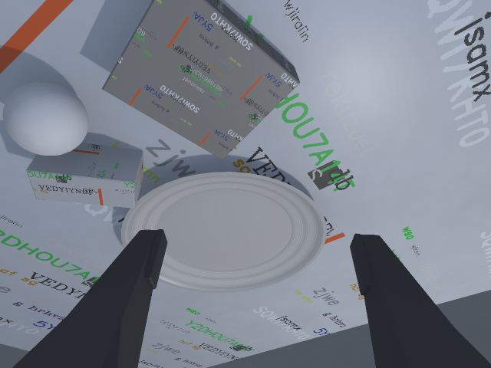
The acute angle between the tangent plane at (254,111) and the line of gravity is 90°.
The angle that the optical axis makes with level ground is 45°.
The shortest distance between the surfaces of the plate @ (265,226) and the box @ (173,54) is 19 millimeters.
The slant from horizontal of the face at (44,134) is 22°.
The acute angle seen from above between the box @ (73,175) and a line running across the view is 12°.
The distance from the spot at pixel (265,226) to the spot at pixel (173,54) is 195 millimeters.
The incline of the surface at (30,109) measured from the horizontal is 49°.
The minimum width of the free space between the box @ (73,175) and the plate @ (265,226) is 7 millimeters.
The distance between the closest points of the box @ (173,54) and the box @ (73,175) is 45 millimeters.
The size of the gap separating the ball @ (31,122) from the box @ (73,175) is 11 millimeters.
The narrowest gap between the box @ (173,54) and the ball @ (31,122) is 21 millimeters.
